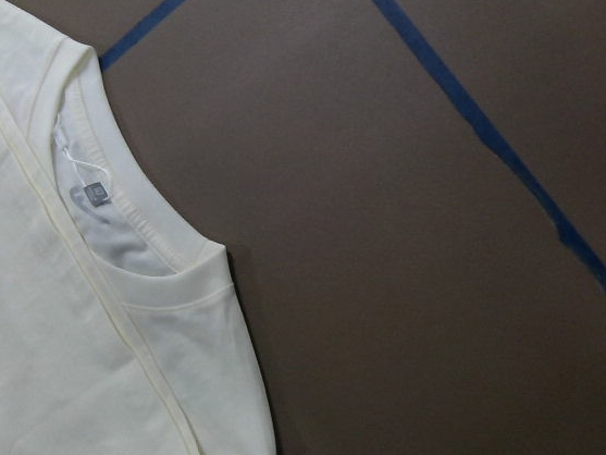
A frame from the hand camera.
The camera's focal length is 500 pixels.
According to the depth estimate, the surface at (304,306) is 11.5 in from the camera.
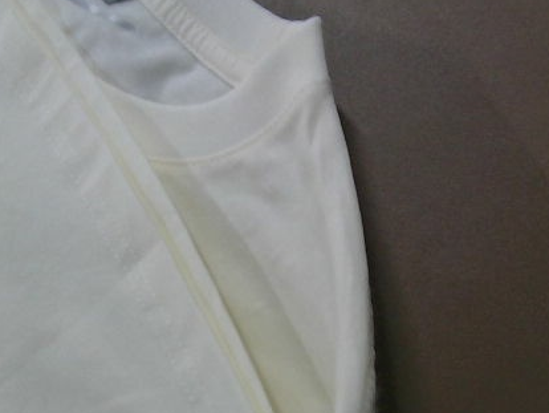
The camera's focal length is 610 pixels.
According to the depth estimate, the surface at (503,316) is 8.0 in from the camera.
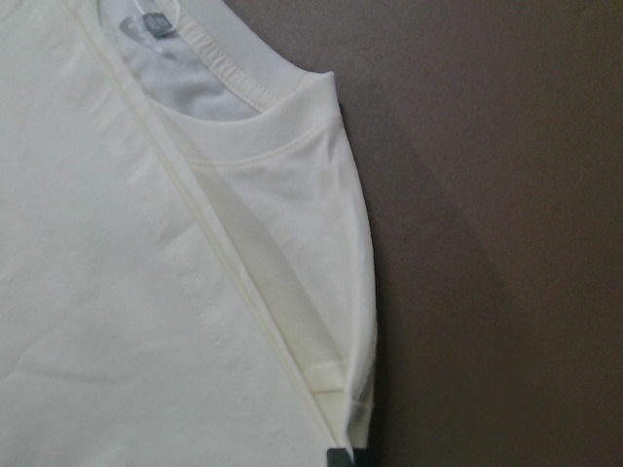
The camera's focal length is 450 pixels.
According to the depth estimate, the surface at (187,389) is 8.0 in from the camera.
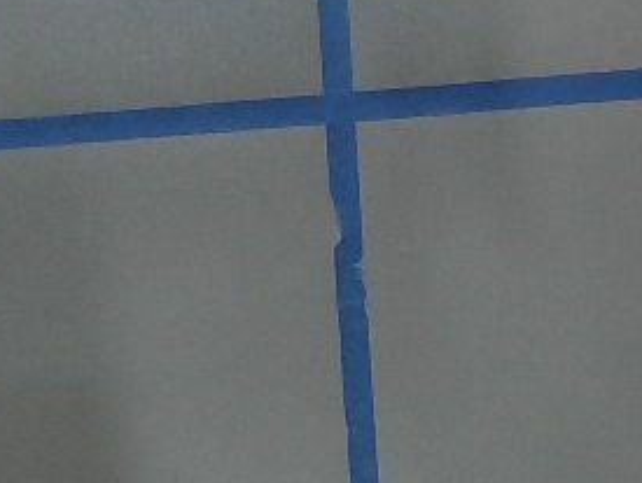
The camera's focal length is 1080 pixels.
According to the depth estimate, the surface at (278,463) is 14.3 in from the camera.
